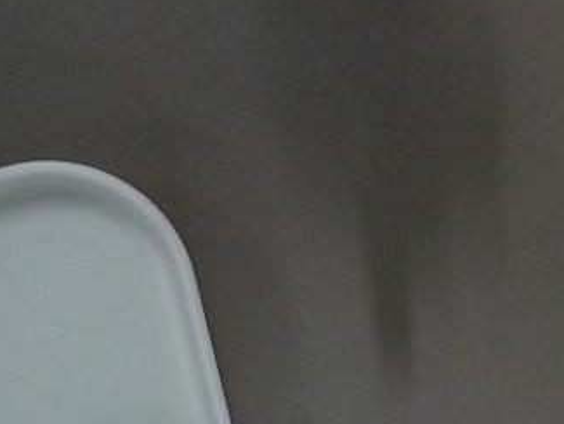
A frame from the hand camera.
Q: distance between the surface at x=23, y=178 and the surface at x=313, y=254? Give it in mm.
=> Roughly 73 millimeters.
Give me the depth of the surface at x=157, y=86. Give it in mm.
=> About 194 millimeters from the camera.
how far away is the surface at x=327, y=39 from the camera in this shot
Give it in mm.
=> Around 196 millimeters.
Distance of the surface at x=278, y=136 from the lens? Give it in mm.
=> Looks like 198 millimeters.
need distance the surface at x=278, y=136 to the surface at x=190, y=164
Give it in mm.
=> About 23 millimeters.
How far into the scene is the surface at x=23, y=178, counting from the camera? Give it in mm.
=> It's 185 millimeters away.
How far does the surface at x=327, y=39 sit from the surface at x=157, y=86? Give it in mm.
=> Approximately 43 millimeters.
What's the distance to the surface at x=155, y=153 from the camera position? Give it in mm.
=> 196 millimeters.
